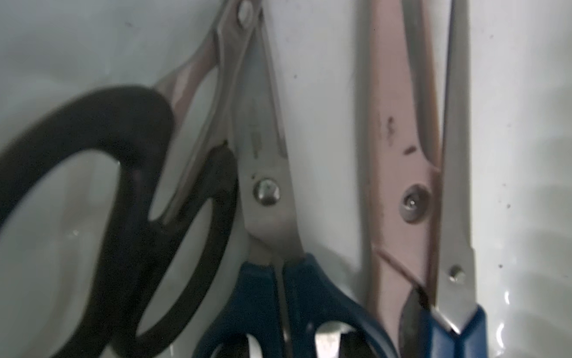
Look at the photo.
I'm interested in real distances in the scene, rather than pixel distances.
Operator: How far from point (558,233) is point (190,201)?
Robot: 4.6 inches.
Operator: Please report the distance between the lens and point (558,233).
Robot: 3.6 inches.
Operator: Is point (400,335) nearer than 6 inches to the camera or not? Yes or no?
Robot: Yes.
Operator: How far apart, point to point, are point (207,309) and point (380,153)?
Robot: 2.7 inches.
